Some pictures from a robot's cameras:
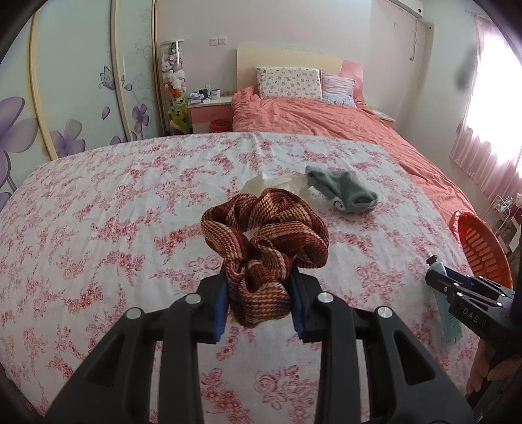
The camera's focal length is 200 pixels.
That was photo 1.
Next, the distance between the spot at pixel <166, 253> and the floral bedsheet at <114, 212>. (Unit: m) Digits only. 0.121
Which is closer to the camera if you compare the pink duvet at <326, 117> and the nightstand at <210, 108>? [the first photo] pink duvet
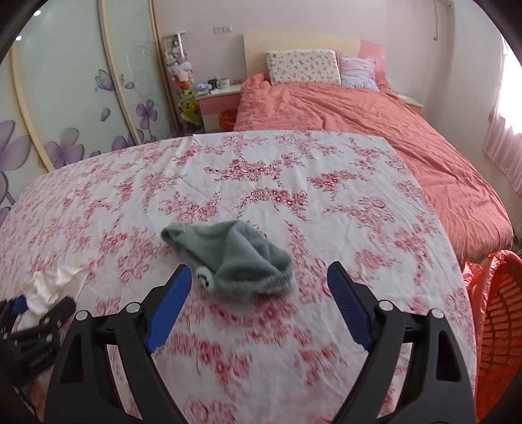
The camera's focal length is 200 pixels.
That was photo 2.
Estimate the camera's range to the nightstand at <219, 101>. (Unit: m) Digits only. 1.558
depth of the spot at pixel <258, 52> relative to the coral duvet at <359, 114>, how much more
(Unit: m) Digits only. 0.426
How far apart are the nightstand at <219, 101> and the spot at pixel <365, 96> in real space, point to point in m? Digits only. 1.261
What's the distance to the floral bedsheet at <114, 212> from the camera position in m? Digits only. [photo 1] 0.229
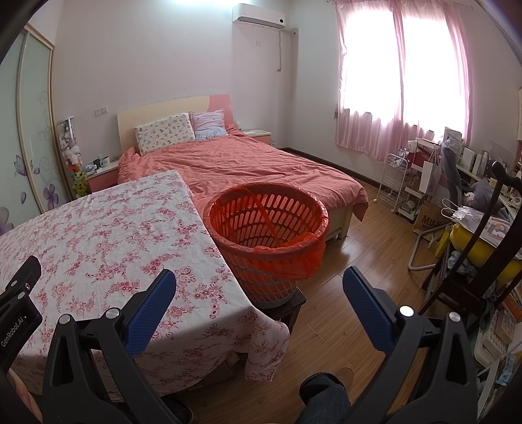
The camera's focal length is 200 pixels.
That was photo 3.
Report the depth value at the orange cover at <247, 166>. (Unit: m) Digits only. 1.397
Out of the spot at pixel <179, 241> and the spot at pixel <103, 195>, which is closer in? spot at pixel <179, 241>
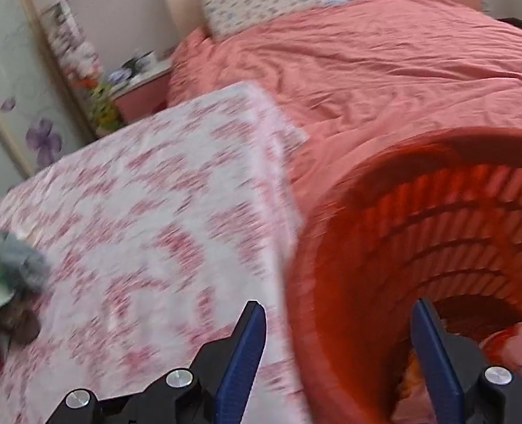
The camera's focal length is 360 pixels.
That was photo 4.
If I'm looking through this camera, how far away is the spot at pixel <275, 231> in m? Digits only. 0.251
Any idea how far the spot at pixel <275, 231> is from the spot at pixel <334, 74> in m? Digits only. 0.940
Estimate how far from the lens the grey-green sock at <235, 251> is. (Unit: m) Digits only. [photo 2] 0.118
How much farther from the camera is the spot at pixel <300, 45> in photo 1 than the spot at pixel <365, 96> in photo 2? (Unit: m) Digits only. 0.265
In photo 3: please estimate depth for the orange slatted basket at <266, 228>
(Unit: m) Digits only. 0.604
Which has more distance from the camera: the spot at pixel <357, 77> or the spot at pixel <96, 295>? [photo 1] spot at pixel <357, 77>
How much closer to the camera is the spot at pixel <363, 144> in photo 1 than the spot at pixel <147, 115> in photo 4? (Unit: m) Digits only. 1.557
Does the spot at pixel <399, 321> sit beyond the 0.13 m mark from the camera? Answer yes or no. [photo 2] No
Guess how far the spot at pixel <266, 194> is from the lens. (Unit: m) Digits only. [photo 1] 0.129
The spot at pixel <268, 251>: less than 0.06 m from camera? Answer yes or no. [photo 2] No
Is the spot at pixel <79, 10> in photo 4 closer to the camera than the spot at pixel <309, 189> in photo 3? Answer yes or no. No
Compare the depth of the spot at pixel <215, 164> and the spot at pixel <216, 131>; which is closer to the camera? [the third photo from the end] spot at pixel <215, 164>
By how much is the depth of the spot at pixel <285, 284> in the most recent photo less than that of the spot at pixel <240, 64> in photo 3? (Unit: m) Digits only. 2.017
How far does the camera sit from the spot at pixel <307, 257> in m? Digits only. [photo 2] 0.151
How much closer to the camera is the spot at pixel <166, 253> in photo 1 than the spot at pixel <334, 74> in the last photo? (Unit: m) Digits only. 0.860
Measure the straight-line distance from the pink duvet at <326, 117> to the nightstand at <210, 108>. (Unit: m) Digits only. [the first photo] 1.037
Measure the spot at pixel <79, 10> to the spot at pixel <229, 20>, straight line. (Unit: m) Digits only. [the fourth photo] 1.049
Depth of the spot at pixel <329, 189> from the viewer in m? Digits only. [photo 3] 1.085
